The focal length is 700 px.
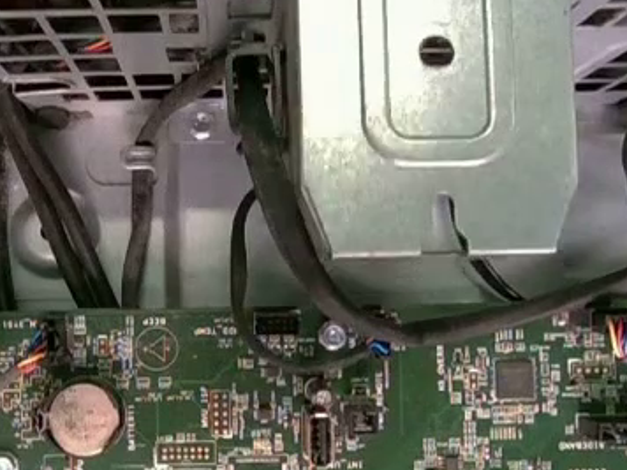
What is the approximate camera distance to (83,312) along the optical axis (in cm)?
19.4

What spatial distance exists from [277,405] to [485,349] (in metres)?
0.062

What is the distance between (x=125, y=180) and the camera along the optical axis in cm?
21.6

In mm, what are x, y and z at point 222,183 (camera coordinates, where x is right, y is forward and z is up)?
(-28, 216, 16)

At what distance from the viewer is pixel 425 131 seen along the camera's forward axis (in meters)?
0.125

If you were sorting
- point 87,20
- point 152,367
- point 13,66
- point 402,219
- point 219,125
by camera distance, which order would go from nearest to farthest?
point 402,219 → point 87,20 → point 13,66 → point 152,367 → point 219,125

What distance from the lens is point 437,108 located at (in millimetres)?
125

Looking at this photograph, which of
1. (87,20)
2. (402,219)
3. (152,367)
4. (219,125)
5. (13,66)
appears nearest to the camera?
(402,219)

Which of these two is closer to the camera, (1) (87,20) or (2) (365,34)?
(2) (365,34)

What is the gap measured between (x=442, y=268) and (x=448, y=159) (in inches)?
3.96

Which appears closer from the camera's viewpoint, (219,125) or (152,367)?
(152,367)

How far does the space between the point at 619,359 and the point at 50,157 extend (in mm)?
181

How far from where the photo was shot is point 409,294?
0.219m

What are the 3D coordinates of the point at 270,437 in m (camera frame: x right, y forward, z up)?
(-0.012, 0.197, -0.058)

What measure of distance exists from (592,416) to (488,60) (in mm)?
125

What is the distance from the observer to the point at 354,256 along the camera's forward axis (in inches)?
4.78

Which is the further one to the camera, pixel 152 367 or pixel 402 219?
pixel 152 367

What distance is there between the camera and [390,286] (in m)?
0.219

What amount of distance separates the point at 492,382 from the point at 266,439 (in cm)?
6.6

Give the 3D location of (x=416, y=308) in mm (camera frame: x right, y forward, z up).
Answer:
(29, 205, -21)

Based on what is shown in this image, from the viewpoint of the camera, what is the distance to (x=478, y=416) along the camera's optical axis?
20.5 centimetres

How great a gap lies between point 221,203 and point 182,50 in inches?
2.33

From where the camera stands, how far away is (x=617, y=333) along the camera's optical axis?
0.628ft
